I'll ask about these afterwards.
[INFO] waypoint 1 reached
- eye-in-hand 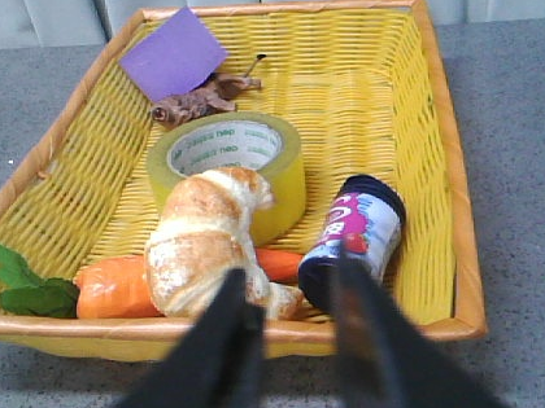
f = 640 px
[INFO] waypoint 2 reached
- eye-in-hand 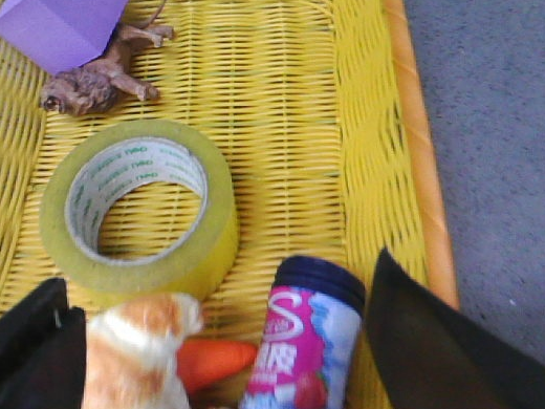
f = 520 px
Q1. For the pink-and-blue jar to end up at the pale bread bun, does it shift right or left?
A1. left

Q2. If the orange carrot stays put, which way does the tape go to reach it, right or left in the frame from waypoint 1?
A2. left

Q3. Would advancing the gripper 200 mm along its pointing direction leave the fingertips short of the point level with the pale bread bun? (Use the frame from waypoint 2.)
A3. no

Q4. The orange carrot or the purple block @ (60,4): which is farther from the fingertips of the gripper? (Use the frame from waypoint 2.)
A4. the purple block

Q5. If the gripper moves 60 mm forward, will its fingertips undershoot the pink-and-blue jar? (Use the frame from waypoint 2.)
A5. yes

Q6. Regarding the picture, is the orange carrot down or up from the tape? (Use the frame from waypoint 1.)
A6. down

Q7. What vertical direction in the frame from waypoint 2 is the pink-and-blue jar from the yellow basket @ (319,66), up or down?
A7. down

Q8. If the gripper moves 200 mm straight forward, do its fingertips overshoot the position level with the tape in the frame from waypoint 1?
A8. no

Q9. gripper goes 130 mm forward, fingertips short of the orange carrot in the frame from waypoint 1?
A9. yes

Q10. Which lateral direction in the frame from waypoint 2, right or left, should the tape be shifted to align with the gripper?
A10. right

